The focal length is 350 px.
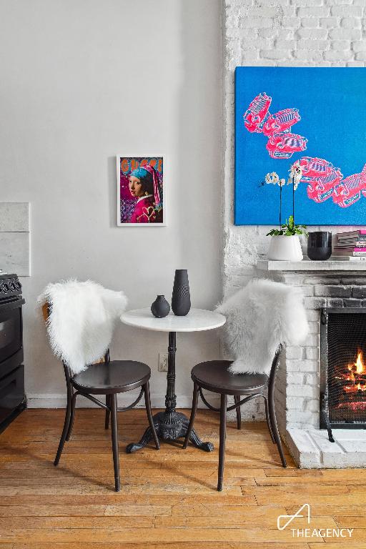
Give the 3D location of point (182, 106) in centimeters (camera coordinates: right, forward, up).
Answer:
(0, 254, 121)

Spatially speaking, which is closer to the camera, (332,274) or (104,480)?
(104,480)

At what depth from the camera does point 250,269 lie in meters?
2.50

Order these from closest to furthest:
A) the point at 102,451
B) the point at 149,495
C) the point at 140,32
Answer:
the point at 149,495 → the point at 102,451 → the point at 140,32

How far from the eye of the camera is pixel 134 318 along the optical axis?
81.4 inches

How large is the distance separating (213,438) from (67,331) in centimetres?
114

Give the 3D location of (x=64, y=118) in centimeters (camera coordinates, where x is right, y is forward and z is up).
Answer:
(-86, 255, 113)

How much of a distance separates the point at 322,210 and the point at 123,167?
1.44 m

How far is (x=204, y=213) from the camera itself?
2.58 meters

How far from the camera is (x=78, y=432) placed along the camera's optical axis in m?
2.29

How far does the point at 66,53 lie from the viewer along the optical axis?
99.3 inches

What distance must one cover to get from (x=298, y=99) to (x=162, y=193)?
112 cm

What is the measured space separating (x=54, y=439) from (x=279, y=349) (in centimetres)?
150

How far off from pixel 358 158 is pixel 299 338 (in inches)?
55.4

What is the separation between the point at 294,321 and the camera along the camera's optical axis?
184cm

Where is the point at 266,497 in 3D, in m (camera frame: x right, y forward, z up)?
(0.40, 1.69, -1.07)

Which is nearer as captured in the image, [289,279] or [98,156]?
[289,279]

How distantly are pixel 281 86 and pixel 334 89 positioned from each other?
37 cm

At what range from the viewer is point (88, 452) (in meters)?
2.06

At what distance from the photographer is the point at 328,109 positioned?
2414mm

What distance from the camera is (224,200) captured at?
8.16ft

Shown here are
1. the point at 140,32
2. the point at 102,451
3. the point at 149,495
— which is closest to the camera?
the point at 149,495

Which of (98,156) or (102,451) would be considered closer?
(102,451)
